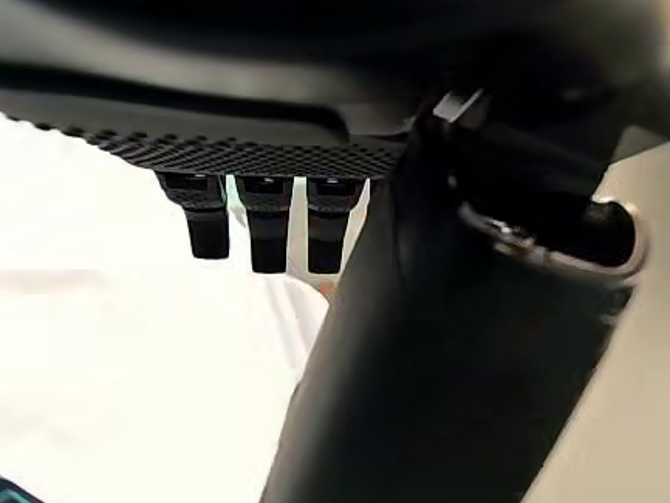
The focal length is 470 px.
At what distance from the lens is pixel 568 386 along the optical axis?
6.8 centimetres

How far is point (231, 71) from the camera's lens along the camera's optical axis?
0.054 m

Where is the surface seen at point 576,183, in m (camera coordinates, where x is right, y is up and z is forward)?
(0.032, 0.009, 0.065)

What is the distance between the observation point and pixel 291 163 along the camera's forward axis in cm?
8.1

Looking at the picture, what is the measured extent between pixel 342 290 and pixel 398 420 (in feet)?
0.077

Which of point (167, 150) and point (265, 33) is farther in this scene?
point (167, 150)

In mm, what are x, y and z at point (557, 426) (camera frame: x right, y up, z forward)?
(33, -26, 70)

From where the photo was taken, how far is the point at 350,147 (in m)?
0.073

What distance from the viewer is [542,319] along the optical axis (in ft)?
0.210

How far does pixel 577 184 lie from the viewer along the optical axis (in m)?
0.065

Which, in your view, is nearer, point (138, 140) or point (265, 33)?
point (265, 33)

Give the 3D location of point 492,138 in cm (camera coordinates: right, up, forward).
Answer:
(2.1, 1.5, 6.3)

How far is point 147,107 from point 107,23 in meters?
0.013

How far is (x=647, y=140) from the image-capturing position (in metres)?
0.064

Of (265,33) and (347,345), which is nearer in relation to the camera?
(265,33)

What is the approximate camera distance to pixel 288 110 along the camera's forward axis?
6.1 cm

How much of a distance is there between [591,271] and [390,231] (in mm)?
27

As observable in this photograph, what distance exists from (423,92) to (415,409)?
46mm

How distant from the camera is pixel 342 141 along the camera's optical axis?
7.0 cm
